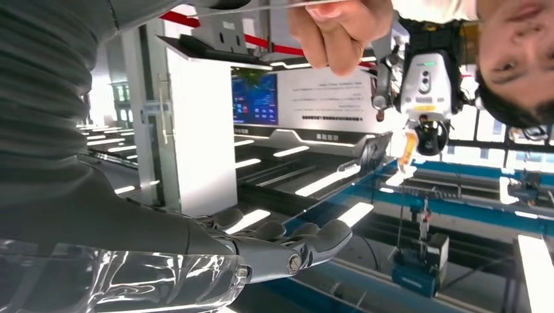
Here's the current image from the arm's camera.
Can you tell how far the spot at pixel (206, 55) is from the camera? 43.0 inches
